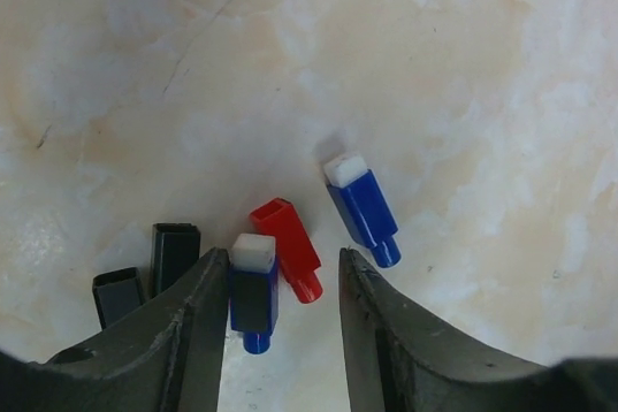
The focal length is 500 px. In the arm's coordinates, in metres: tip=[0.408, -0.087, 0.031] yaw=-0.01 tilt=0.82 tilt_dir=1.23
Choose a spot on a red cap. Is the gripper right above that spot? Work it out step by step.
Red cap: at (276, 221)
Going straight down, the gripper lands at: (278, 259)
Offset right in the image ≈ -0.001 m
Offset up in the image ≈ 0.012 m
Image right, in the arm's axes = (cos(yaw), sin(yaw)) = (cos(-0.01), sin(-0.01)) = (1.000, -0.010)
Image up, in the arm's axes = (-sin(yaw), cos(yaw)) = (0.010, 1.000)
Move = offset right × image right + offset up × image up = -0.001 × (1.000, -0.010) + 0.012 × (0.010, 1.000) = (-0.001, 0.012) m
Goal = tip + move = (0.408, -0.087) + (-0.001, 0.012) = (0.407, -0.075) m
Distance to move = √((-0.001)² + 0.012²) = 0.012 m
Lined up (within 0.02 m)? 0.012 < 0.02, so yes
